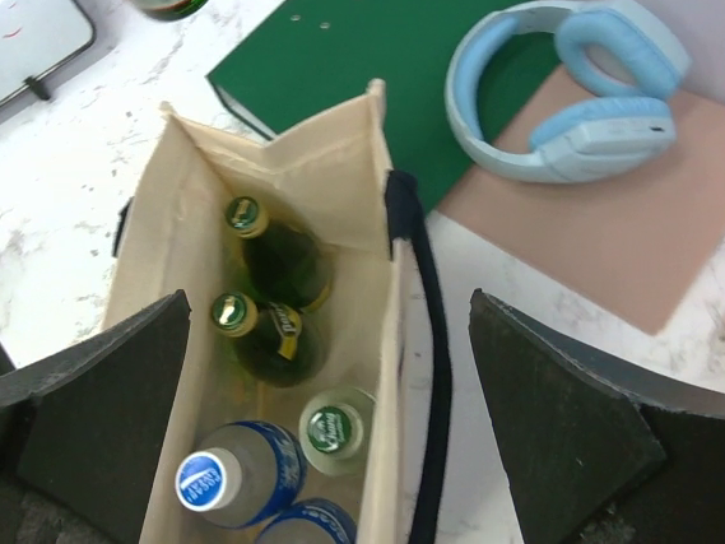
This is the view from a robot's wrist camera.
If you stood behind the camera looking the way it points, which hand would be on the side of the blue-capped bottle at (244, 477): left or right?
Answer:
Left
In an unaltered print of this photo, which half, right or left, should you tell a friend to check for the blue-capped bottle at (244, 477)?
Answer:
Left
